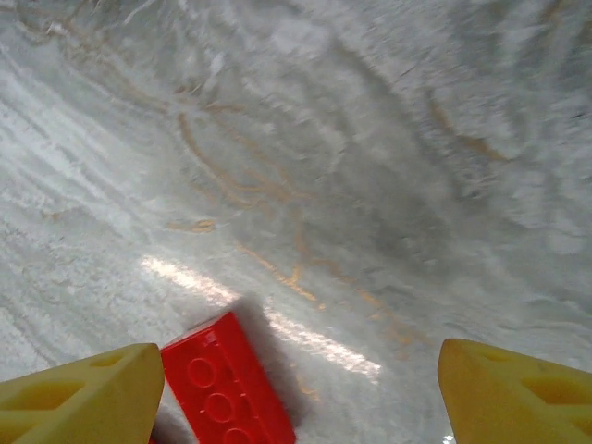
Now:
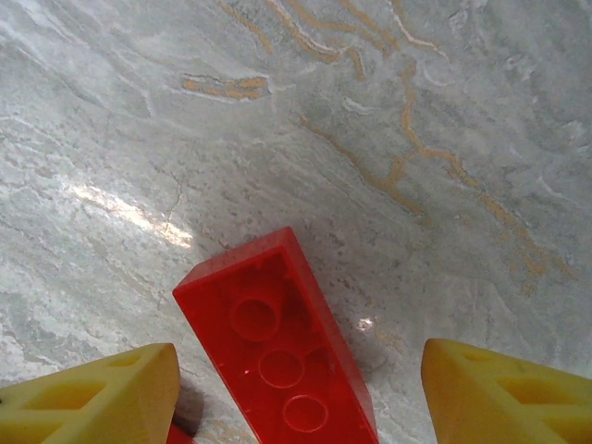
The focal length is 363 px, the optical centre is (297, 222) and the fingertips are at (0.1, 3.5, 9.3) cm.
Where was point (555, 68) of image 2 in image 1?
[386, 206]
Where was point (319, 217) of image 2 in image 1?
[252, 303]
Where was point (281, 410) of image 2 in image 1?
[222, 439]
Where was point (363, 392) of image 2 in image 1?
[285, 431]
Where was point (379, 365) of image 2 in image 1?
[305, 413]
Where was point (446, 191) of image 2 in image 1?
[331, 286]
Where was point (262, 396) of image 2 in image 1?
[209, 429]
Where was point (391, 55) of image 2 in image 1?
[284, 204]
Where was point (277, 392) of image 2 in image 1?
[219, 426]
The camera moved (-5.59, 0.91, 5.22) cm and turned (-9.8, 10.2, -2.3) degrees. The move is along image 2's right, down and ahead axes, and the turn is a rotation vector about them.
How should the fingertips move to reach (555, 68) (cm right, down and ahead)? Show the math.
Same point in image 1: (386, 206)
Lens distortion: small
Without the rotation = (386, 206) rotated by (9.8, -10.2, 2.3) degrees = (323, 146)
Parallax in x = 323 - 555 = -232 px
Pixels from centre = 323 - 297 = 26 px
Depth = (focal length * move right - pixels from centre * move ahead) / parallax = (363 * (-5.59) - 26 * 5.22) / (-232) = (-2029.17 - 135.72) / (-232) = -2164.89 / (-232) = 9.3 cm
Right of the camera: about 6.8 cm
Down from the camera: about -4.0 cm
From the fingertips = (right, down, depth) - fingertips = (6.8, -4.0, 9.3) - (0.1, 3.5, 9.3) = (6.7, -7.5, 0.0) cm
Between the fingers? no
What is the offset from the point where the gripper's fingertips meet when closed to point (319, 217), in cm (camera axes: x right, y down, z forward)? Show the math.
Same point in image 1: (252, 303)
Lens distortion: small
Without the rotation = (252, 303) rotated by (9.8, -10.2, 2.3) degrees = (184, 238)
Parallax in x = 184 - 319 = -135 px
Pixels from centre = 184 - 297 = -113 px
Depth = (focal length * move right - pixels from centre * move ahead) / parallax = (363 * (-5.59) - (-113) * 5.22) / (-135) = (-2029.17 - (-589.86)) / (-135) = -1439.31 / (-135) = 10.7 cm
Right of the camera = (x - centre x) * depth / focal length = (319 - 297) * 10.7 / 363 = 0.6 cm
Down from the camera = (y - centre y) * depth / focal length = (217 - 222) * 10.7 / 363 = -0.1 cm
From the fingertips = (right, down, depth) - fingertips = (0.6, -0.1, 10.7) - (0.1, 3.5, 9.3) = (0.5, -3.6, 1.4) cm
Between the fingers? no
